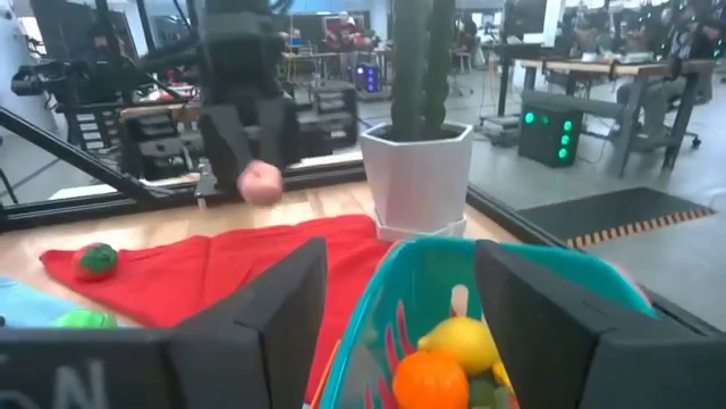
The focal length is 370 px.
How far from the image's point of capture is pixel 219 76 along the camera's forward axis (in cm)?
29.0

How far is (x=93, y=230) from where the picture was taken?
563mm

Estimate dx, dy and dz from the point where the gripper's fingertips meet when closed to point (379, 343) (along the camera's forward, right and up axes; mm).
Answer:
(136, 1, -75)

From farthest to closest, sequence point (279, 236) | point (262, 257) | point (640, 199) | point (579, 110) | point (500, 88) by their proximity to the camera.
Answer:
point (500, 88) → point (579, 110) → point (640, 199) → point (279, 236) → point (262, 257)

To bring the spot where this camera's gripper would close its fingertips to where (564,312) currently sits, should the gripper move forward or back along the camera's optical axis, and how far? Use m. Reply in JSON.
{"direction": "back", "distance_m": 0.042}

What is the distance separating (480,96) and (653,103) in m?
1.829

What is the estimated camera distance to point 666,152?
311.3cm

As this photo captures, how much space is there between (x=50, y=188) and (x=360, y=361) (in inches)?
138.47

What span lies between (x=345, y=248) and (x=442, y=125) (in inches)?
7.73

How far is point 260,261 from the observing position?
45.2 cm

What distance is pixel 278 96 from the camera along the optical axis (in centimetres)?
31.2

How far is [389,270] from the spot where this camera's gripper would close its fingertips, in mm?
157

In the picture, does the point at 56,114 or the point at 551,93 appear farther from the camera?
the point at 551,93

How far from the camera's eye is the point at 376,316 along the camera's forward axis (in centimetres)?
23.8

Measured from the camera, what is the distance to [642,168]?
3.070 meters

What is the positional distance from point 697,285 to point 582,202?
925 millimetres

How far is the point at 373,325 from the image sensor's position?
0.233 meters

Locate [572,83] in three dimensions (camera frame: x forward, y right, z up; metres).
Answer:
(3.510, 2.014, 1.142)

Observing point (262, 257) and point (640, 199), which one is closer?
point (262, 257)

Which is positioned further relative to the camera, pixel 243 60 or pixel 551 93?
pixel 551 93

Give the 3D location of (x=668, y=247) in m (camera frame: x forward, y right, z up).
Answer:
(1.982, 1.665, -0.242)

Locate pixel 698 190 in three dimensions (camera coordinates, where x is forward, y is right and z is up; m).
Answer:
(2.621, 2.413, 0.088)

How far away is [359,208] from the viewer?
23.36 inches

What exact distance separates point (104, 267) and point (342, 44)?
14.685 feet

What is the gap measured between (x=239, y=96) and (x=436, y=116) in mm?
238

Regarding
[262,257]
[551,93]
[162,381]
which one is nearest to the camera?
[162,381]

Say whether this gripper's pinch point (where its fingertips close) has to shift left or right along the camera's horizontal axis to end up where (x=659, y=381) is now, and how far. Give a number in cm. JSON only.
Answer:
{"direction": "right", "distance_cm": 2.9}
